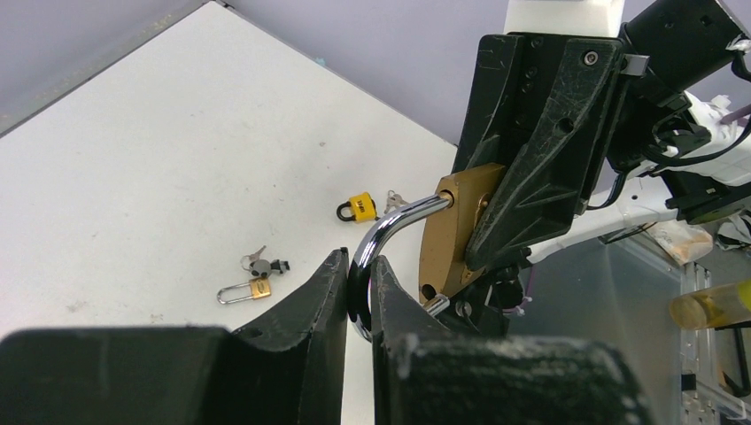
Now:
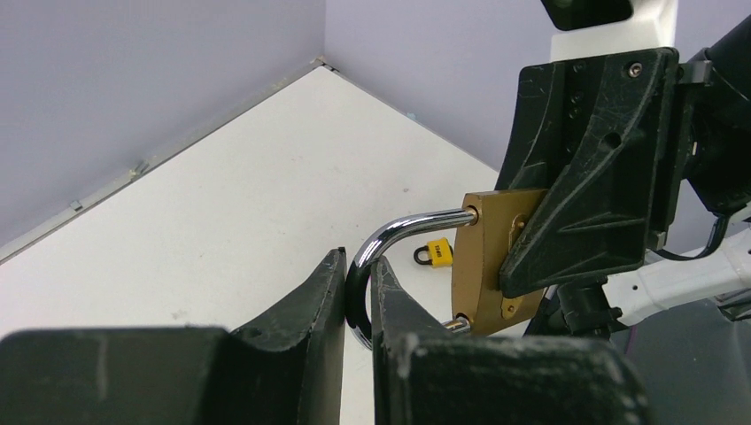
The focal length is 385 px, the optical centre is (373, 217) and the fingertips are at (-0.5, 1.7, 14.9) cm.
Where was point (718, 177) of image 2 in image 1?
[623, 140]
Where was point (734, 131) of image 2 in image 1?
[640, 100]
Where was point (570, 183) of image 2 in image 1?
[528, 165]
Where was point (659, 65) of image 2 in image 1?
[612, 58]
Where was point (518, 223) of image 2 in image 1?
[483, 202]
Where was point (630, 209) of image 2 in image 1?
[567, 182]
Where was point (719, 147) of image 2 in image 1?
[627, 114]
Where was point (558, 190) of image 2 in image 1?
[517, 171]
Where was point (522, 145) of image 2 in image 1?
[480, 118]
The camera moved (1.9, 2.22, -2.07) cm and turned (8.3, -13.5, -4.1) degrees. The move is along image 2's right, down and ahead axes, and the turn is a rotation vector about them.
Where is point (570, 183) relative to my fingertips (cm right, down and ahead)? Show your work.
Same point in image 1: (528, 165)
Lens distortion: small
Corrected for the turn = (528, 165) rotated by (-8.3, 13.5, 4.1) degrees = (647, 234)
Disparity in x = 647 − 570 = 77 px
Pixels from centre = 647 − 373 = 274 px
Depth = (focal length × move right − pixels from centre × move ahead) / disparity = (385 × 1.9 − 274 × (-2.07)) / 77 = (731.5 − (-567.18)) / 77 = 1298.68 / 77 = 16.9 cm
Right of the camera ≈ 8.8 cm
Down from the camera ≈ -1.5 cm
From the fingertips = (right, down, depth) − fingertips = (8.8, -1.5, 16.9) − (-0.5, 1.7, 14.9) = (9.3, -3.2, 2.0) cm
Between the fingers? no
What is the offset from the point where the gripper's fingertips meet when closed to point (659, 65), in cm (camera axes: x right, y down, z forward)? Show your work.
Same point in image 1: (612, 58)
Lens distortion: small
Corrected for the turn = (612, 58) rotated by (-8.3, 13.5, 4.1) degrees = (756, 118)
Disparity in x = 756 − 659 = 97 px
Pixels from centre = 756 − 373 = 383 px
Depth = (focal length × move right − pixels from centre × move ahead) / disparity = (385 × 1.9 − 383 × (-2.07)) / 97 = (731.5 − (-792.81)) / 97 = 1524.31 / 97 = 15.7 cm
Right of the camera ≈ 11.9 cm
Down from the camera ≈ -6.3 cm
From the fingertips = (right, down, depth) − fingertips = (11.9, -6.3, 15.7) − (-0.5, 1.7, 14.9) = (12.4, -8.0, 0.8) cm
Between the fingers? no
